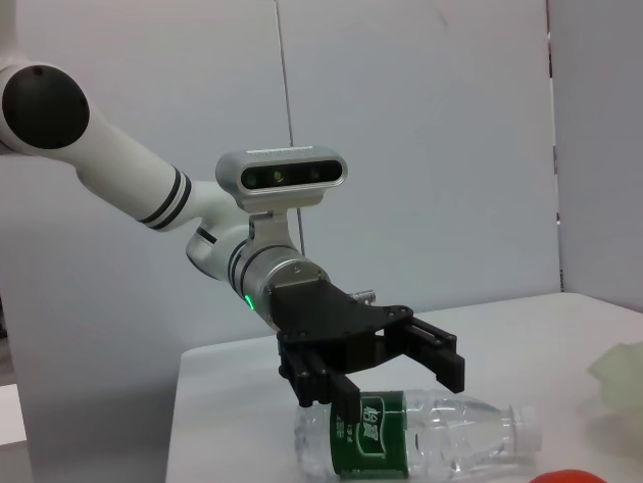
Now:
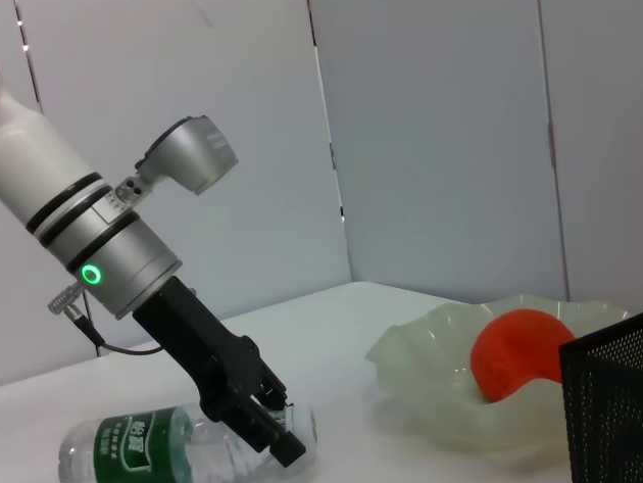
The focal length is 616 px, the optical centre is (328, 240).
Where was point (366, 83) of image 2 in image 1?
[604, 84]
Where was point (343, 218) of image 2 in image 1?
[558, 223]
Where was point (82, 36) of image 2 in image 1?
[328, 35]
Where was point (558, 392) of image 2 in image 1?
out of view
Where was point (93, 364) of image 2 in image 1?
hidden
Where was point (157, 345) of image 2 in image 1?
hidden
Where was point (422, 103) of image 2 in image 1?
out of view
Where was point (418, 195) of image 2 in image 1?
out of view
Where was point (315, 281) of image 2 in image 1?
[521, 286]
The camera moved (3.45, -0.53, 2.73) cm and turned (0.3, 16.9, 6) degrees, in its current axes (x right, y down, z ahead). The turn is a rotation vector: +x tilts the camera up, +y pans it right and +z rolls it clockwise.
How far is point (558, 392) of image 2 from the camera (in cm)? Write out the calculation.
Same point in image 1: out of view, so can't triangulate
Depth by eye ≈ 39.9 cm
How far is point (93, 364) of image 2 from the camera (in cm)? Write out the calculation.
Same point in image 1: hidden, so can't triangulate
Depth by eye ≈ 79.8 cm
